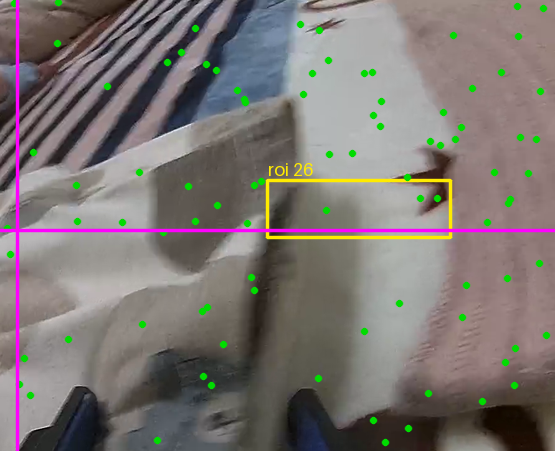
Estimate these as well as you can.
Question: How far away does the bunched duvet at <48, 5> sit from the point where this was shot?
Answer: It's roughly 73 cm from the lens.

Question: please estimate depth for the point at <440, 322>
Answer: 9 cm, roughly.

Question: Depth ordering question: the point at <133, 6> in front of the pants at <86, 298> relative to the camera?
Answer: no

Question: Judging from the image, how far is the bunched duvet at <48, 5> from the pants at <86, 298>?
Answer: That's roughly 97 cm.

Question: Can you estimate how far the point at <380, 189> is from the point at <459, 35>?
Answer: 11 cm

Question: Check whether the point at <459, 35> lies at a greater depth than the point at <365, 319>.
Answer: yes

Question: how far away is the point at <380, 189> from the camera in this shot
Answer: 17 cm.

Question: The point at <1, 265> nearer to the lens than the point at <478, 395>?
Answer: no

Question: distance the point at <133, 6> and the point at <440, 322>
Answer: Roughly 104 cm in a straight line.

